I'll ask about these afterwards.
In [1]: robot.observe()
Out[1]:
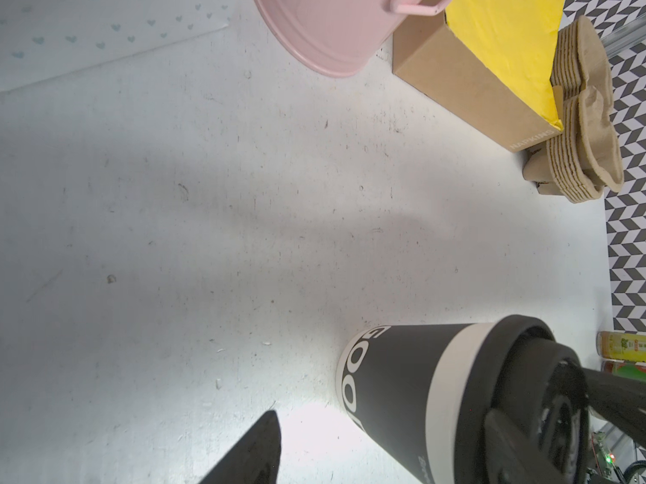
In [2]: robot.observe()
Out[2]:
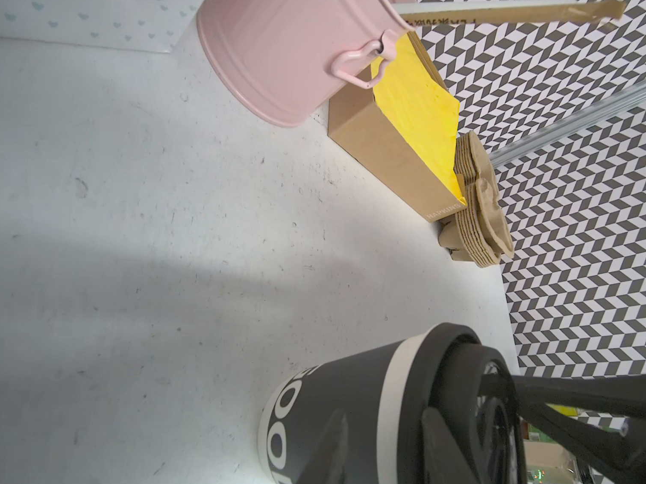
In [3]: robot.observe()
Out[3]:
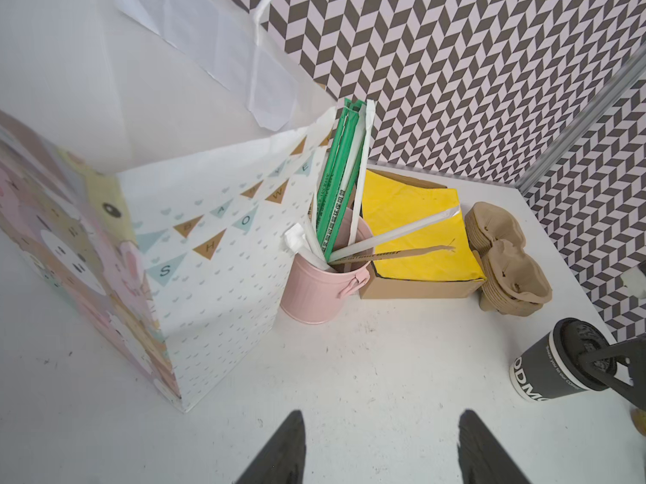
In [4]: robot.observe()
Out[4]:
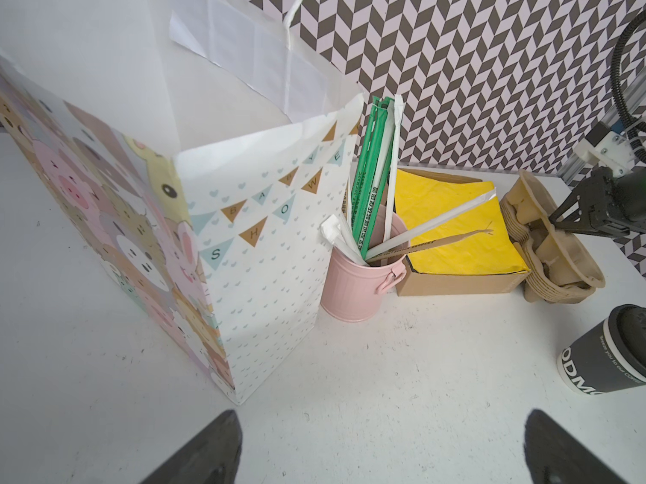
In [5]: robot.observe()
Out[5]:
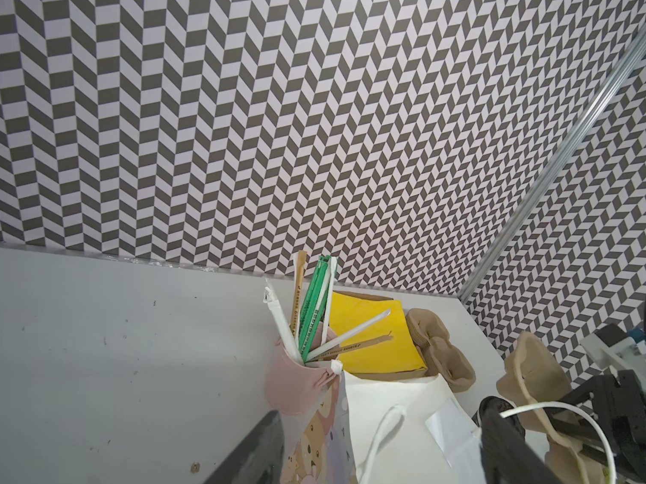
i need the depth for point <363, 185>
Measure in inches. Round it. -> 27 inches
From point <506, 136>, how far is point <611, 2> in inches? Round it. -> 12 inches
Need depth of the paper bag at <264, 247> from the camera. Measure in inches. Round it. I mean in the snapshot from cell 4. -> 7 inches
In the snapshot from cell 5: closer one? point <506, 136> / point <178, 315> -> point <178, 315>
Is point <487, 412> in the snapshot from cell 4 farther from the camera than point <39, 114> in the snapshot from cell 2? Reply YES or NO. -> YES
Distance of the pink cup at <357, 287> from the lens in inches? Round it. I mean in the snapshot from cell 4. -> 13 inches
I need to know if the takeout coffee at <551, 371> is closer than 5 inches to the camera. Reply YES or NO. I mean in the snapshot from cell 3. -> NO
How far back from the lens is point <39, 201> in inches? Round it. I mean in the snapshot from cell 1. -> 6 inches
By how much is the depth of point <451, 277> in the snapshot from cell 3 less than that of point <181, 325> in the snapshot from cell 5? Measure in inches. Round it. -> 5 inches
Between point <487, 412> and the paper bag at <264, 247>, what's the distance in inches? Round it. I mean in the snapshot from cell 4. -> 13 inches
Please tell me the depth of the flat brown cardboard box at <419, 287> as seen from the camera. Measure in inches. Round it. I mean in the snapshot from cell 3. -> 16 inches
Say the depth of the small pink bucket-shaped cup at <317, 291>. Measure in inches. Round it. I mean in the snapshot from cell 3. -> 13 inches
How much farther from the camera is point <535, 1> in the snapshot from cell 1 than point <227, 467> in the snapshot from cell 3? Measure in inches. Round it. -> 9 inches
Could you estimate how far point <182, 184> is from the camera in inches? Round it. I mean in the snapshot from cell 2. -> 7 inches
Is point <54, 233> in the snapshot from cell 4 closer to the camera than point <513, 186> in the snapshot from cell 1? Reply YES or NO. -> NO
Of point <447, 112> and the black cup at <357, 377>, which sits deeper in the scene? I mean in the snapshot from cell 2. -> point <447, 112>
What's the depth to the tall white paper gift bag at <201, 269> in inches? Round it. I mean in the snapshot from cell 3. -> 6 inches
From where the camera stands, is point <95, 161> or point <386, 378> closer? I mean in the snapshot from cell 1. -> point <386, 378>
